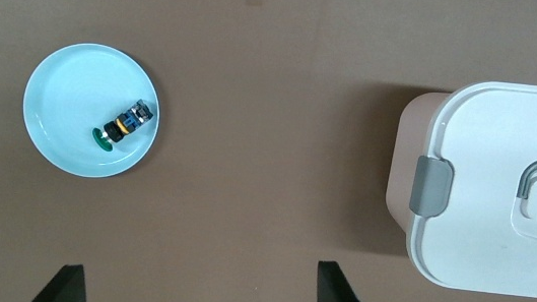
(1) Would you need to add to the grey clip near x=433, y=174's x-coordinate to reach the centre's x?
Solution: no
(2) Nudging the grey clip sideways with fingers on its left side in the camera's view: toward the gripper or away from the gripper?
Solution: away from the gripper
